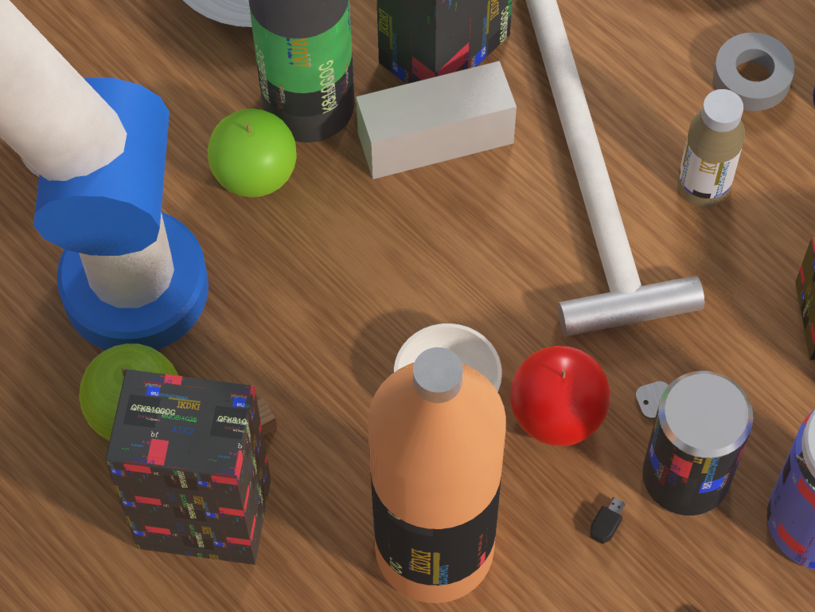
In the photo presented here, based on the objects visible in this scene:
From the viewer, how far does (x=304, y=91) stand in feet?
5.21

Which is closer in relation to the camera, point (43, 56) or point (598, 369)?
point (43, 56)

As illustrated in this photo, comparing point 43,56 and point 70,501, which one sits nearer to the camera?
point 43,56

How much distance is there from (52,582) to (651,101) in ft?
2.03

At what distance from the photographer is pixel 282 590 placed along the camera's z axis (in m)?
1.49

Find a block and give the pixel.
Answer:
(436, 119)

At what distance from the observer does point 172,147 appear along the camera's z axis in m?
1.66

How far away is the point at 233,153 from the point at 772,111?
1.460 feet

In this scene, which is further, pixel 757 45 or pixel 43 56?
pixel 757 45

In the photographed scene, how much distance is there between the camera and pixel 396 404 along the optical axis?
4.134 ft

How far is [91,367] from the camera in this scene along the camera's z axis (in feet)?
4.93

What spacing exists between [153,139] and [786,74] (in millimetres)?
551

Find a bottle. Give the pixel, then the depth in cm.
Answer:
(435, 476), 126.8 cm

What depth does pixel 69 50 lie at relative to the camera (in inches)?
66.82

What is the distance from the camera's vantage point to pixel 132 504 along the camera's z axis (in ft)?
4.64

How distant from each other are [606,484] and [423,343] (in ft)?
0.58

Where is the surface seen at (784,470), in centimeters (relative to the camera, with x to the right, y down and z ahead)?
(26.6, 11.6, 143.4)

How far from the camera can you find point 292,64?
155.3cm

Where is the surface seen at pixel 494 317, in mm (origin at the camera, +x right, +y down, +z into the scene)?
(68, 9, 1584)
